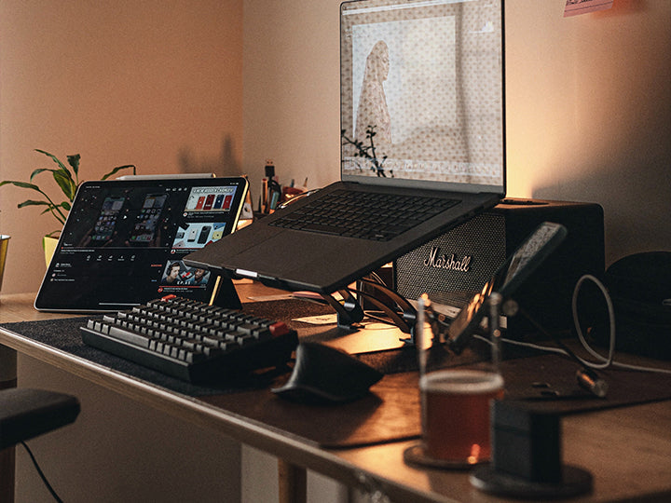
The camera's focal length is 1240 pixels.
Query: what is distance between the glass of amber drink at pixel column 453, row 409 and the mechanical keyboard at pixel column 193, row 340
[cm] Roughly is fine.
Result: That's roughly 40 centimeters.
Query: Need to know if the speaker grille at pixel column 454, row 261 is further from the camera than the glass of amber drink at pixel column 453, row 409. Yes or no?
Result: Yes.
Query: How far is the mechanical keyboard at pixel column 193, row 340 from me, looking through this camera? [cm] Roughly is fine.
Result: Approximately 140 centimeters.
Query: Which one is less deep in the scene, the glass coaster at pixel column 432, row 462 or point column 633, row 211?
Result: Looks like the glass coaster at pixel column 432, row 462.
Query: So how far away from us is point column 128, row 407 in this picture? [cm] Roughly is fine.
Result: Around 220 centimeters.
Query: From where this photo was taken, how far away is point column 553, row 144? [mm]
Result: Roughly 1783 millimeters from the viewpoint.
